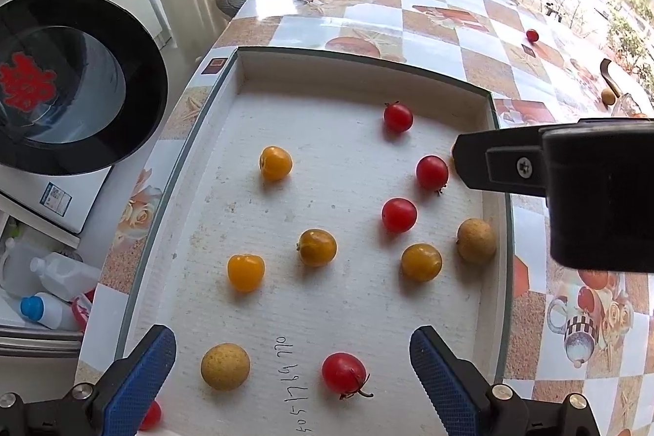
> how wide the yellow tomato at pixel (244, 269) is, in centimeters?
2.0 centimeters.
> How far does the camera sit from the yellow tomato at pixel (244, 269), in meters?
0.165 meters.
